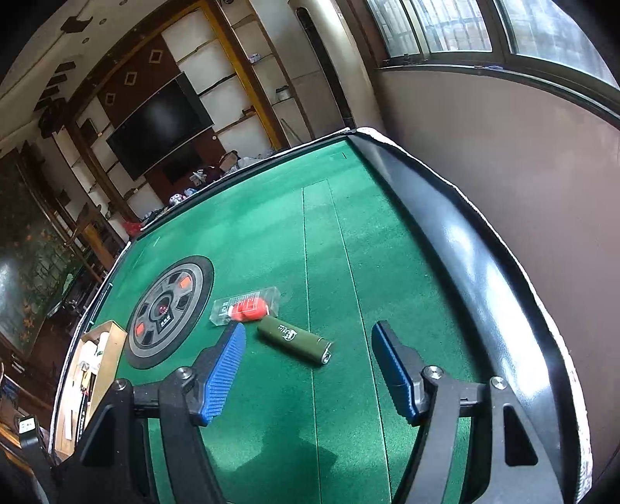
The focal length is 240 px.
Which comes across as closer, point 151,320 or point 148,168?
point 151,320

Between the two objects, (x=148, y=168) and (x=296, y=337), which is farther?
(x=148, y=168)

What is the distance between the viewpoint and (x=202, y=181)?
2268 millimetres

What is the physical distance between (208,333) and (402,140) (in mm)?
1894

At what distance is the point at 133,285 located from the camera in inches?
17.68

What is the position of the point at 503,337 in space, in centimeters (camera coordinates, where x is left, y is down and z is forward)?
(-14.1, 5.6, 12.4)

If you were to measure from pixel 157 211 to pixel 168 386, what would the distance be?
312.9cm

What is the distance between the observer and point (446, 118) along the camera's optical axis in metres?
0.94

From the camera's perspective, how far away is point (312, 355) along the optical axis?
18.1 cm

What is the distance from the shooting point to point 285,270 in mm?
282

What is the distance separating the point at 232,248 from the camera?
0.37m

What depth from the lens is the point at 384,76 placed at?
4.425ft

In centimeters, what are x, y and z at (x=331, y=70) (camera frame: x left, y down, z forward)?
(-16.9, -147.9, 140.5)

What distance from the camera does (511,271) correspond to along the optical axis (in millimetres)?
151

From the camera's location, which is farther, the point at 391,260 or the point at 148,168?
the point at 148,168

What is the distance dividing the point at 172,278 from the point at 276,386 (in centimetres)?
30.6

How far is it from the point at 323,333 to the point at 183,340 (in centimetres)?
18.7

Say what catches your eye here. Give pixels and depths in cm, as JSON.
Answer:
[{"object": "olive-green cylindrical lighter", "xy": [295, 340], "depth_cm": 19.4}, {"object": "green felt table", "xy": [348, 252], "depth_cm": 26.2}]
